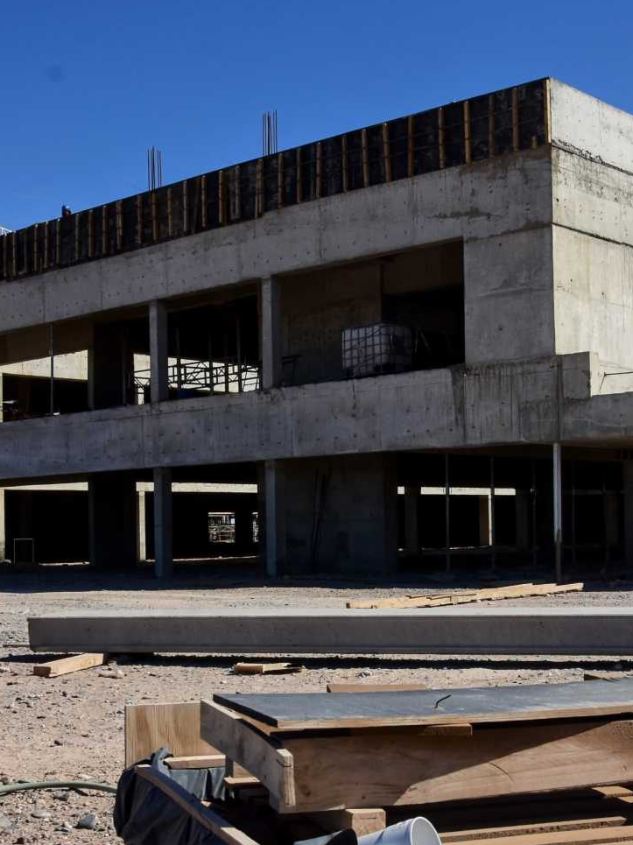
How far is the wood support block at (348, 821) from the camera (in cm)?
370.3
